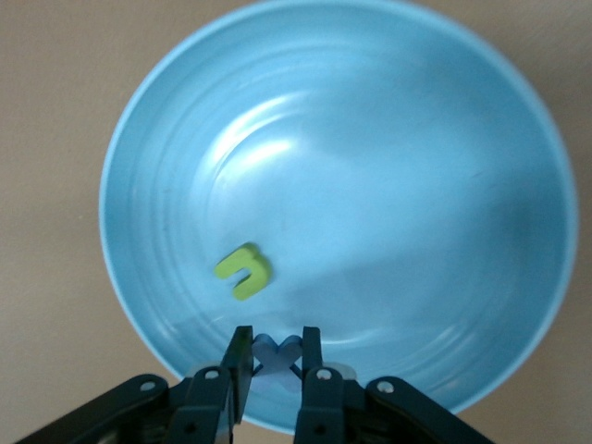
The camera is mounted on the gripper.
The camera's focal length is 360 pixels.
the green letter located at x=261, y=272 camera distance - 17 centimeters
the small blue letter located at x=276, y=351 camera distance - 15 centimeters
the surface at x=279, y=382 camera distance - 15 centimeters
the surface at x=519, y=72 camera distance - 14 centimeters
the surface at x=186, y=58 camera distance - 14 centimeters
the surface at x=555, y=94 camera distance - 14 centimeters
